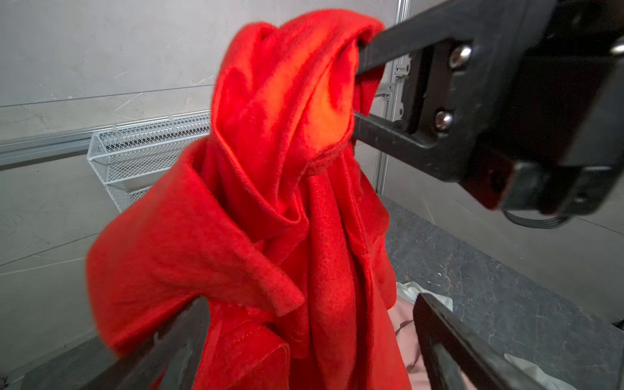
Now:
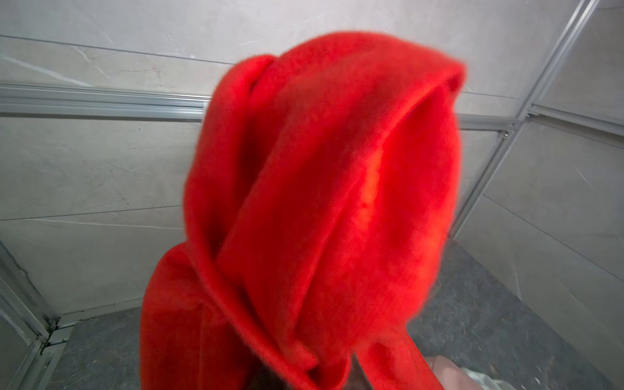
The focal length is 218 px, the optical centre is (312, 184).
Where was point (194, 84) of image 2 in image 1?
[80, 120]
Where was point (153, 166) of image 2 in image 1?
[63, 201]
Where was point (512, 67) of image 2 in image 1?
hidden
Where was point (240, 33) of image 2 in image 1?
[110, 69]
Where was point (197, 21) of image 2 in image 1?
[65, 68]
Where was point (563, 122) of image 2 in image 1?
hidden
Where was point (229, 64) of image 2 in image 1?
[109, 96]
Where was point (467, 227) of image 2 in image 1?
[388, 179]
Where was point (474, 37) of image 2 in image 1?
hidden
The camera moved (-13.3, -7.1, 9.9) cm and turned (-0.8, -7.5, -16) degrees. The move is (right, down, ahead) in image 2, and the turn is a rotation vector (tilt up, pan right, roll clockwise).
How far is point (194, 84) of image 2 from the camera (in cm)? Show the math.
Match in image 1: (80, 120)
Lens distortion: small
With the camera's turn undone = (80, 120) rotated by (0.8, 7.5, 16) degrees = (155, 73)
Parallax in x = 155 − 194 = -39 px
Pixels from centre = 155 − 312 = -157 px
Depth = (focal length × move right − pixels from centre × move ahead) ÷ parallax = (218 × (-13.3) − (-157) × 9.9) ÷ (-39) = (-2899.4 − (-1554.3)) ÷ (-39) = -1345.1 ÷ (-39) = 34.5 cm
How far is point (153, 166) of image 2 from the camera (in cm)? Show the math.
Match in image 1: (63, 201)
Lens distortion: small
With the camera's turn undone = (63, 201) rotated by (0.8, 7.5, 16) degrees = (125, 139)
Parallax in x = 125 − 153 = -28 px
Pixels from centre = 125 − 312 = -187 px
Depth = (focal length × move right − pixels from centre × move ahead) ÷ parallax = (218 × (-13.3) − (-187) × 9.9) ÷ (-28) = (-2899.4 − (-1851.3)) ÷ (-28) = -1048.1 ÷ (-28) = 37.4 cm
